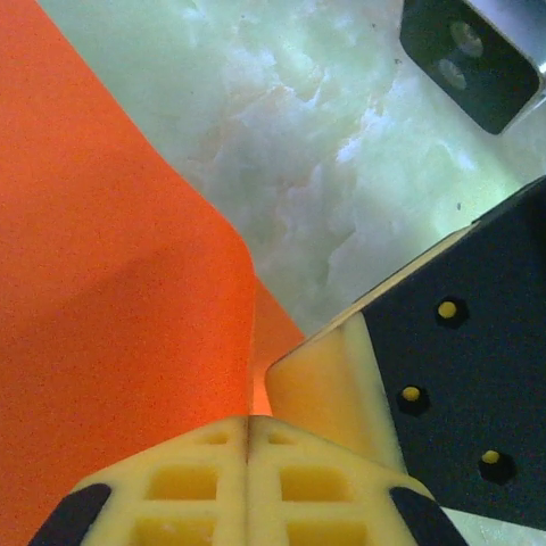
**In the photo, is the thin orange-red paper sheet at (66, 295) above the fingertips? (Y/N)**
Y.

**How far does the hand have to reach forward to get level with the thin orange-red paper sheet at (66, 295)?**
Estimated 0.032 metres.

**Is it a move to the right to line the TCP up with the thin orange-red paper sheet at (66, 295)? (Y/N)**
N.

